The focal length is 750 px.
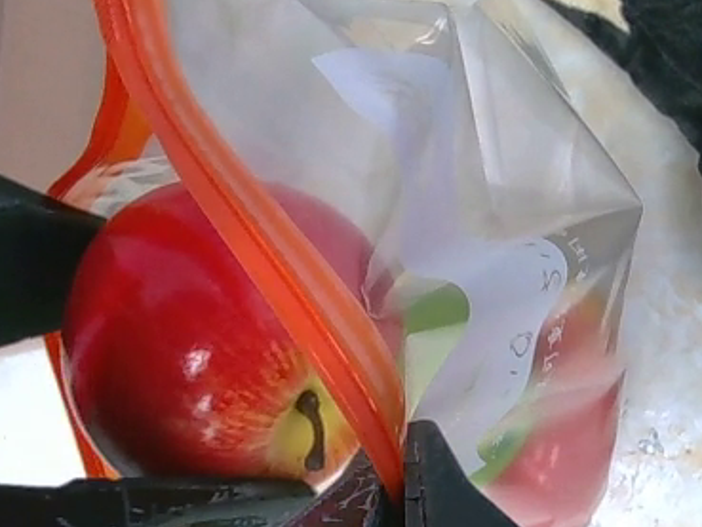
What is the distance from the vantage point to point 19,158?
0.287m

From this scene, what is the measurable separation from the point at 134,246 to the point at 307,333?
0.062m

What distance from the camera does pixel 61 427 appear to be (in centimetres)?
40.4

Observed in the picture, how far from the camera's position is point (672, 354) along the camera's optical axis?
34.8cm

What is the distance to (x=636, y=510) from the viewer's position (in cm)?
34.8

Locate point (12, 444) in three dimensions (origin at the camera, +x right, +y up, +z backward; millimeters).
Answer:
(-180, -97, -409)

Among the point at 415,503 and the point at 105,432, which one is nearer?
the point at 415,503

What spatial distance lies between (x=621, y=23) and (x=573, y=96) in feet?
0.183

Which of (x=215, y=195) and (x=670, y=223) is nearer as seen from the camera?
(x=215, y=195)

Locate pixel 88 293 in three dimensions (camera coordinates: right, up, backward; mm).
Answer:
(-55, -7, -163)

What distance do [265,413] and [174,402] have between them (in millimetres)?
18

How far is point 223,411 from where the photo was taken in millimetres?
146

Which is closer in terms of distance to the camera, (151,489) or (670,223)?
(151,489)

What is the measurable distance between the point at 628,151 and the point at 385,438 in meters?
0.289

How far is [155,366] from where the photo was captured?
0.486 feet

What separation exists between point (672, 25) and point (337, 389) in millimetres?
239

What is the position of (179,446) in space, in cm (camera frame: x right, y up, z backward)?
(-3.4, -3.6, -14.9)

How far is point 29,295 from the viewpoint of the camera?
0.189 metres

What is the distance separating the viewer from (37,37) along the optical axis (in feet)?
0.972

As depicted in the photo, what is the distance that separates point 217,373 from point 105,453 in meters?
0.038

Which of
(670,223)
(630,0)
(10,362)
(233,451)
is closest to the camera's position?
(233,451)

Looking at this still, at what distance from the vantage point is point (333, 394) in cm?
10.6

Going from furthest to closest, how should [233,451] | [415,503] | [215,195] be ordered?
[233,451] → [215,195] → [415,503]
